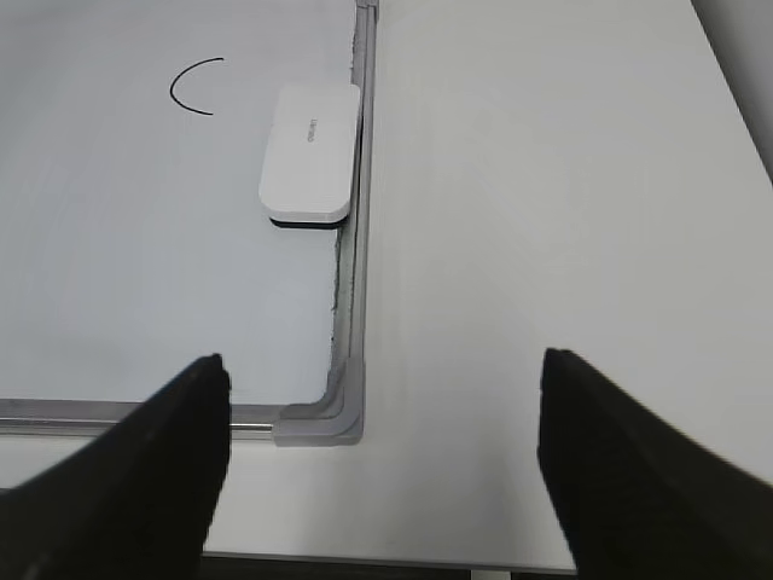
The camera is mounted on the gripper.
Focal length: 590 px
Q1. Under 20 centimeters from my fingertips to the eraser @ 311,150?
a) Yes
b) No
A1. b

